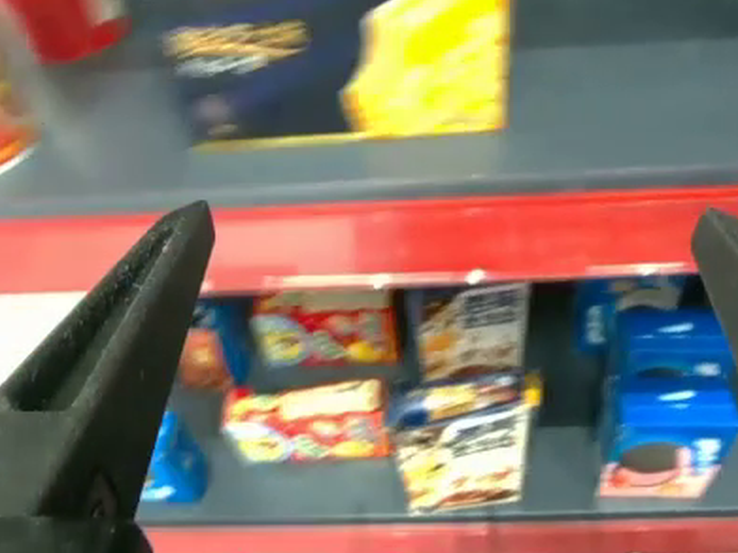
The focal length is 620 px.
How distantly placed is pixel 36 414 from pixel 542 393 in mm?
622

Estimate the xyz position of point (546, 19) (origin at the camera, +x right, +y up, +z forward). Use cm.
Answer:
(11.2, 16.1, 38.3)

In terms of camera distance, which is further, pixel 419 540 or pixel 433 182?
pixel 419 540

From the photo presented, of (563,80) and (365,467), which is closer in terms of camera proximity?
(563,80)

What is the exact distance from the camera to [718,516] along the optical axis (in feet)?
1.791

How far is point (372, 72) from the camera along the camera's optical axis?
0.290 metres

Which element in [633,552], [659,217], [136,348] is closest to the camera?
[136,348]

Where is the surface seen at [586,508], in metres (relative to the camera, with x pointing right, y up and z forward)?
(0.202, -0.216, 0.574)

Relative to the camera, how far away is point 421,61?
0.930ft

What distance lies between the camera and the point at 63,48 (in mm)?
418

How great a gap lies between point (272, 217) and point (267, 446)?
0.369 metres

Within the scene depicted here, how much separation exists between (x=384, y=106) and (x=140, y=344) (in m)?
0.234

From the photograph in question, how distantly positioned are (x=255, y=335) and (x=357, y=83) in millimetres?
464

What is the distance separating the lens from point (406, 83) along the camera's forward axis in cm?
29.4

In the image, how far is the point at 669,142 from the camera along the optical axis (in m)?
0.291

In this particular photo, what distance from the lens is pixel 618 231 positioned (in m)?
0.283

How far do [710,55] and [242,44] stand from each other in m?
0.256

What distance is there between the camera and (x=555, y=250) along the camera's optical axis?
29.0 centimetres

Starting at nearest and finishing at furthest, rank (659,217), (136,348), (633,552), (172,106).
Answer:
(136,348)
(659,217)
(172,106)
(633,552)

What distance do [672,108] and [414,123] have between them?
0.436 ft

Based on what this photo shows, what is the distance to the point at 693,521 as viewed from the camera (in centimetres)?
55.2

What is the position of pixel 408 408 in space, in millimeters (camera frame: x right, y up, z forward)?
(32, -105, 498)

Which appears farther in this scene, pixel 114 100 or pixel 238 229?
pixel 114 100
